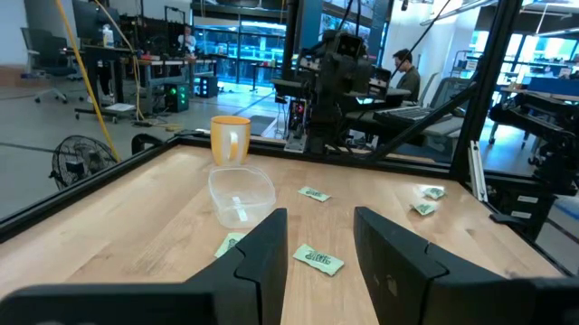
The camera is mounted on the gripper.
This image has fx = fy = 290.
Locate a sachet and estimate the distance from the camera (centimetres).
(x=317, y=259), 37.6 centimetres
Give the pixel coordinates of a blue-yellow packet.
Not found.
